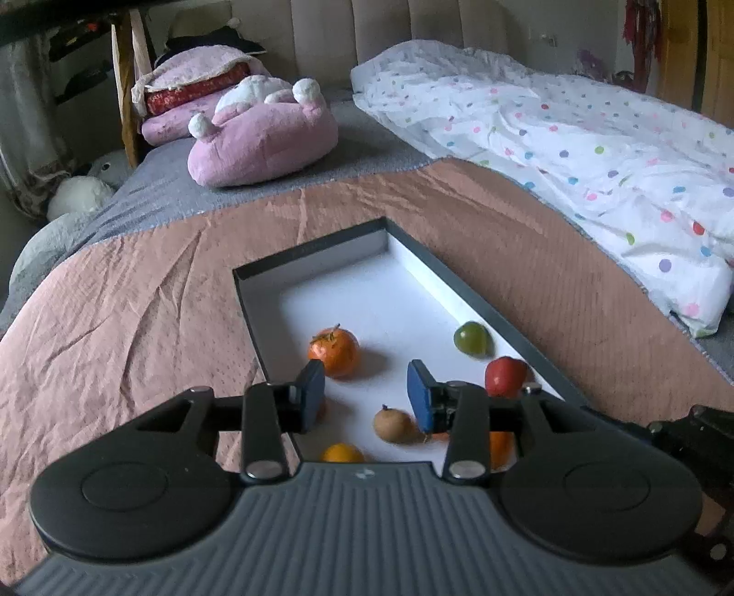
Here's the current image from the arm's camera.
> What's the camera depth reading for the red fruit at (505, 376)? Use centimeters. Number only.
22.5
> camera to the tangerine at (333, 352) distance pls
Use centimeters. Number only.
25.1
> What is the distance between the camera and the pink plush pillow at (263, 138)? Use centimeters. Number only.
52.6
> If I'm looking through this camera, how far away is pixel (416, 234)? Use centimeters. Number only.
41.4
> Need depth of the pink-brown bedspread at (137, 321) from the camera. Use centimeters. Number only.
32.3
> The black-rimmed tray at (463, 294) and the dotted white duvet at (573, 151): which is further from the camera?
dotted white duvet
> How far from the camera would you say the brown kiwi at (392, 425) is? Use centimeters. Number only.
21.4
> Camera-to-small orange at (342, 454) range? Use centimeters. Number only.
19.2
